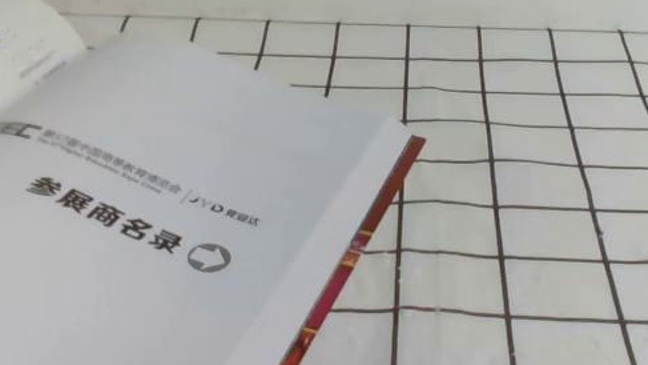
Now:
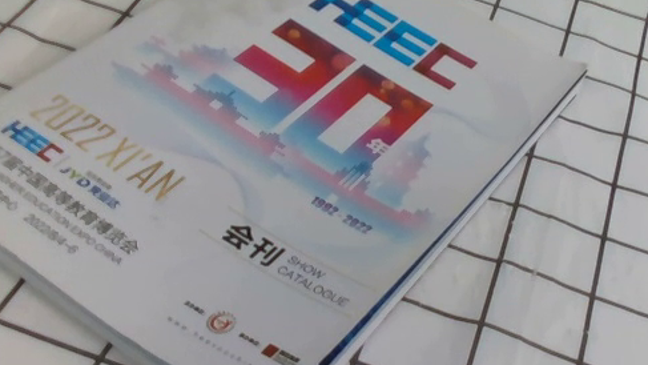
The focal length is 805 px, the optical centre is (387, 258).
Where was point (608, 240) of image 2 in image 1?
[506, 258]
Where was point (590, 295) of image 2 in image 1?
[504, 316]
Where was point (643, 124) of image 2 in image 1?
[506, 146]
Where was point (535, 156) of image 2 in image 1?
[405, 202]
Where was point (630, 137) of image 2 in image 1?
[497, 160]
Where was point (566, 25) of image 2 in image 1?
[402, 84]
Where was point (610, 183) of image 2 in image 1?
[490, 205]
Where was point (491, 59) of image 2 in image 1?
[334, 126]
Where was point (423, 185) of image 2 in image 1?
[290, 256]
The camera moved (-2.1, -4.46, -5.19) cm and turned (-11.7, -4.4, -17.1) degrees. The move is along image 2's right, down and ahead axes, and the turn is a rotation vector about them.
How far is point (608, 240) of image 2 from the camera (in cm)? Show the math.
In image 1: (506, 258)
Lens distortion: small
Without the rotation = (506, 258) rotated by (11.7, 4.4, 17.1) degrees = (591, 138)
Parallax in y = 138 - 240 = -102 px
Pixels from centre = 138 - 258 = -120 px
Depth = (focal length * move down - pixels from centre * move ahead) / parallax = (805 * (-4.46) - (-120) * (-5.19)) / (-102) = (-3590.3 - 622.8) / (-102) = -4213.1 / (-102) = 41.3 cm
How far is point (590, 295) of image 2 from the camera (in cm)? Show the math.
In image 1: (504, 316)
Lens distortion: small
Without the rotation = (504, 316) rotated by (11.7, 4.4, 17.1) degrees = (569, 195)
Parallax in y = 195 - 295 = -100 px
Pixels from centre = 195 - 258 = -63 px
Depth = (focal length * move down - pixels from centre * move ahead) / parallax = (805 * (-4.46) - (-63) * (-5.19)) / (-100) = (-3590.3 - 326.97) / (-100) = -3917.27 / (-100) = 39.2 cm
